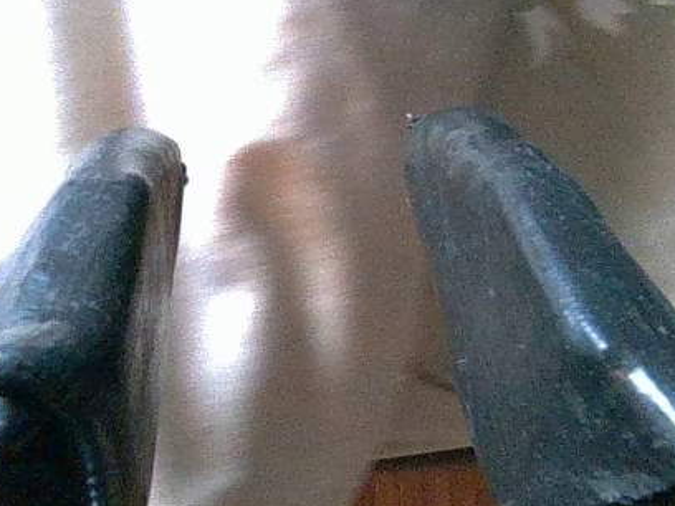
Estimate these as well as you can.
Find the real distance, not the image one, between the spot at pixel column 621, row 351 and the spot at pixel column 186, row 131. I'd say 87mm.
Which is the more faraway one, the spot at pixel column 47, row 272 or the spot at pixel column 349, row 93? The spot at pixel column 349, row 93 is farther.
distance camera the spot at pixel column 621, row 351 That's 57mm.
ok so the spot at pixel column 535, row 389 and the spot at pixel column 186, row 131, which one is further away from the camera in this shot The spot at pixel column 186, row 131 is more distant.
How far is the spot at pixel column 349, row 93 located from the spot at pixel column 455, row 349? approx 59mm
